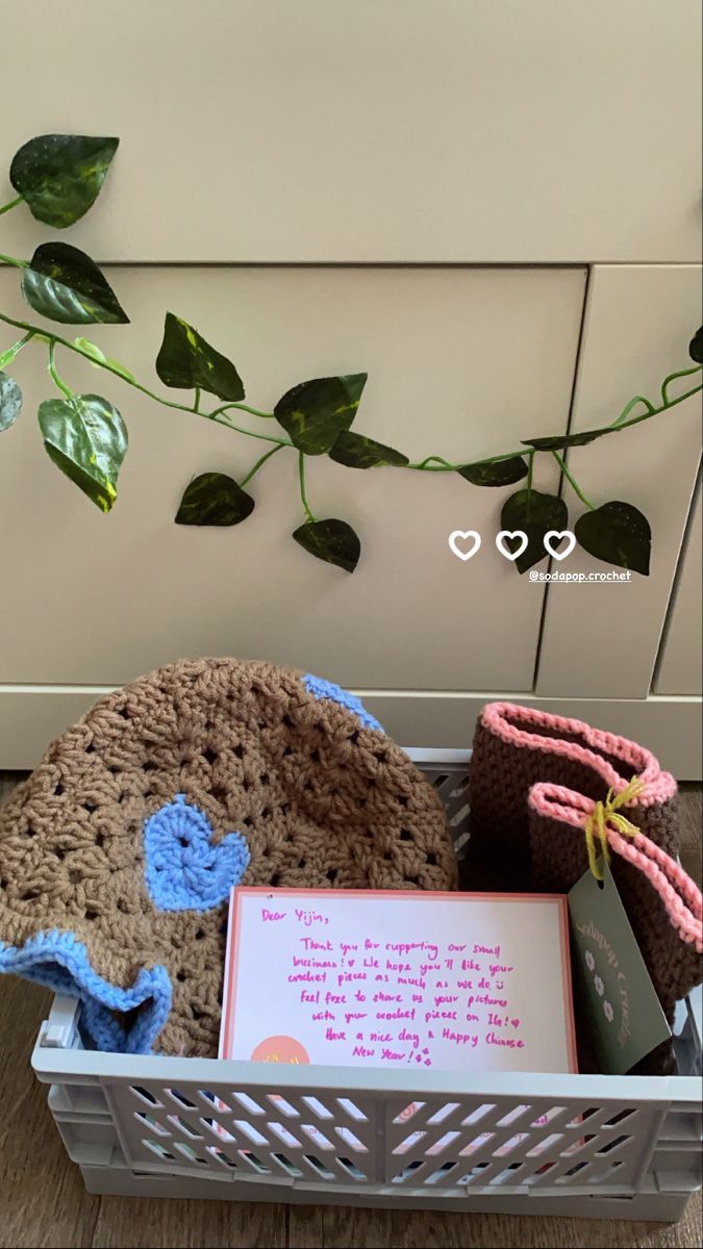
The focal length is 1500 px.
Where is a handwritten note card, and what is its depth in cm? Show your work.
Pixel: (398, 980)
Edges: (225, 973), (571, 991)
Apparent size = √((571 − 225)² + (991 − 973)²) = 346 px
Physical size ≈ 15.0 cm
Depth = focal length × physical size ÷ apparent size = 1500 × 15.0 ÷ 346 = 65.0 cm
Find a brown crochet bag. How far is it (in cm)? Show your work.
Pixel: (554, 762)
Edges: (470, 799), (667, 772)
Apparent size = √((667 − 470)² + (799 − 772)²) = 199 px
Physical size ≈ 8.7 cm
Depth = focal length × physical size ÷ apparent size = 1500 × 8.7 ÷ 199 = 65.6 cm
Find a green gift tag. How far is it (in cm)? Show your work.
Pixel: (613, 976)
Edges: (588, 872), (633, 1064)
Apparent size = √((633 − 588)² + (1064 − 872)²) = 197 px
Physical size ≈ 8.1 cm
Depth = focal length × physical size ÷ apparent size = 1500 × 8.1 ÷ 197 = 61.7 cm
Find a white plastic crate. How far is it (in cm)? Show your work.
Pixel: (378, 1120)
Edges: (53, 1111), (698, 1130)
Apparent size = √((698 − 53)² + (1130 − 1111)²) = 645 px
Physical size ≈ 25.9 cm
Depth = focal length × physical size ÷ apparent size = 1500 × 25.9 ÷ 645 = 60.2 cm
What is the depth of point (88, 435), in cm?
61.2
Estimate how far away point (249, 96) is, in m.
0.59
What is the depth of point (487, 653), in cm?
76.2
